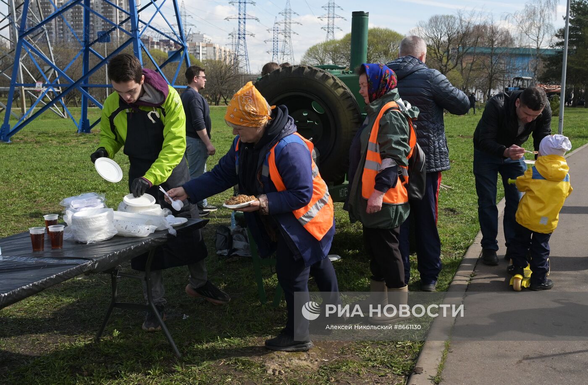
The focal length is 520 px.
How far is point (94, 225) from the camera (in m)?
2.779
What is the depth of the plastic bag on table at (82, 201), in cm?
297.9
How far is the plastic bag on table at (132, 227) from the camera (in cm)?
288.1
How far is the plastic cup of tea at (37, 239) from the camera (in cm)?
269.3
